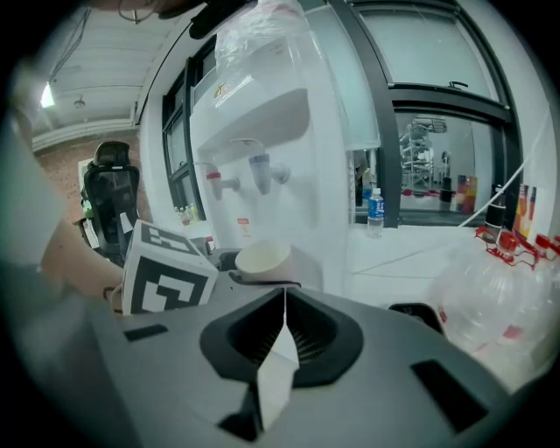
[request] Which is closest to the camera between the point at column 302, row 163 and the point at column 374, row 123?
[reply] the point at column 302, row 163
[request] Now determine: the point at column 290, row 144 or the point at column 220, row 212, which is farther from the camera?
[reply] the point at column 220, row 212
[request] Judging from the image, how far is the point at column 220, row 212 from the point at column 374, row 185? No need to be exact. Don't use digits.
[reply] eighty-one centimetres
